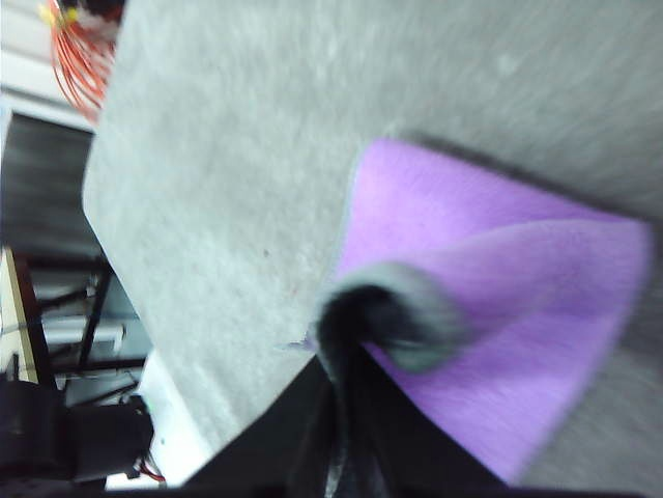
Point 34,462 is 0.095 m above the table.
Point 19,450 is 0.105 m above the table.
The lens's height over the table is 0.175 m.
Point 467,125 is 0.000 m above the table.
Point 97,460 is 0.046 m above the table.
